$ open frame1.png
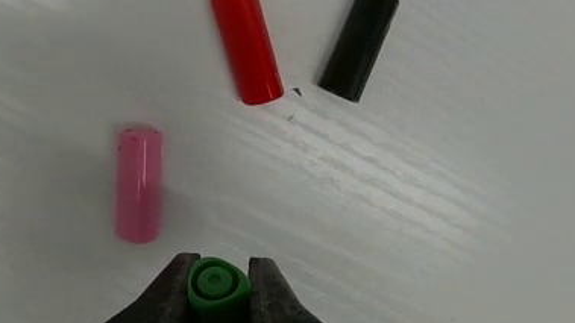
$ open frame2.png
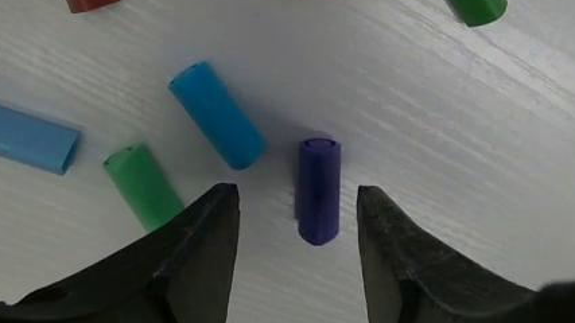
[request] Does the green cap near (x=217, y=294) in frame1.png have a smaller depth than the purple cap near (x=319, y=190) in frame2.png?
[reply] yes
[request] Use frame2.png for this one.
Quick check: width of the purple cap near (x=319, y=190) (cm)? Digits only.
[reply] 1.3
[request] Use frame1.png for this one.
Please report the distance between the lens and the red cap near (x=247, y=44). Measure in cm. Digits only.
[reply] 15.8
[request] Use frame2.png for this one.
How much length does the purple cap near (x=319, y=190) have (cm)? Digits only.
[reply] 3.4
